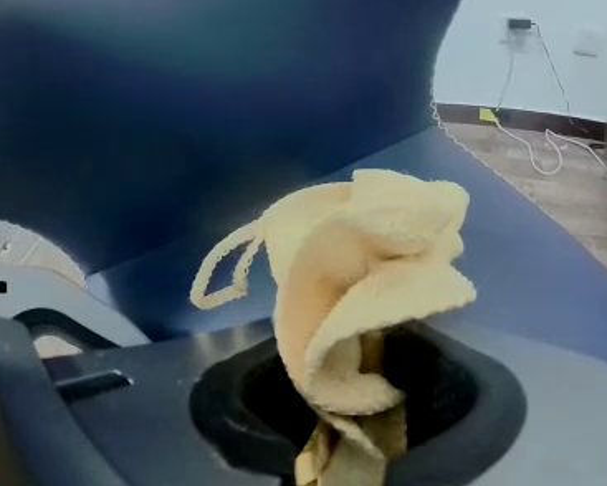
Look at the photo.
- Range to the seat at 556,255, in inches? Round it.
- In this image, the depth of the seat at 556,255 is roughly 4 inches.
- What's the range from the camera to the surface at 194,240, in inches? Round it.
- The camera is separated from the surface at 194,240 by 8 inches.
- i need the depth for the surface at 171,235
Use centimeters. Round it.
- The camera is separated from the surface at 171,235 by 21 centimeters.
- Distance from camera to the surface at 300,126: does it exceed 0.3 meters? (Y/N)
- N.
